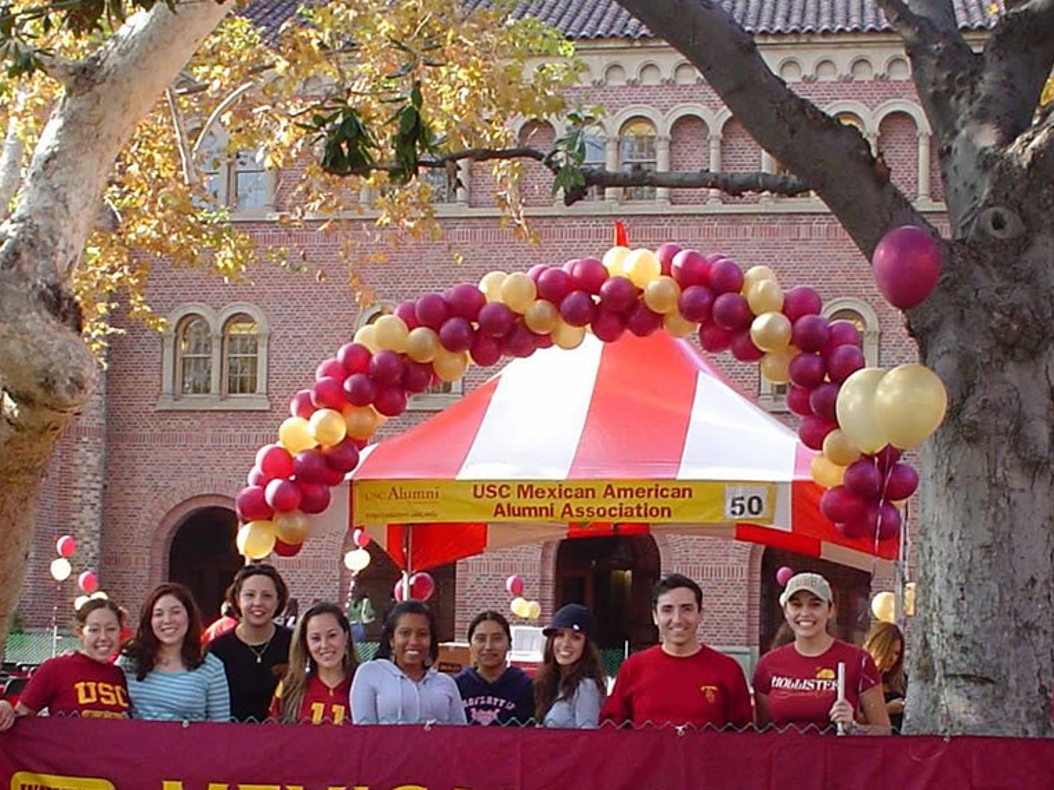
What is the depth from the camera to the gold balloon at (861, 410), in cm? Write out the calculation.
Edge pixels: (860, 368), (864, 454)
Actual size parallel to the image plane ≈ 35.9 cm
Size in the image = √((864 - 860)² + (454 - 368)²) = 86 px
Focal length ≈ 1590 px
Distance = focal length × actual size / size in the image = 1590 × 35.9 / 86 = 663.7 cm
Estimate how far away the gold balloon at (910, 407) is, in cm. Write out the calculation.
Edge pixels: (910, 363), (910, 449)
Actual size parallel to the image plane ≈ 34.5 cm
Size in the image = 449 - 363 = 86 px
Distance = focal length × actual size / size in the image = 1590 × 34.5 / 86 = 637.8 cm
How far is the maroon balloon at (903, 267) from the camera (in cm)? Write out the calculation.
Edge pixels: (905, 225), (905, 311)
Actual size parallel to the image plane ≈ 33.5 cm
Size in the image = 311 - 225 = 86 px
Distance = focal length × actual size / size in the image = 1590 × 33.5 / 86 = 619.4 cm
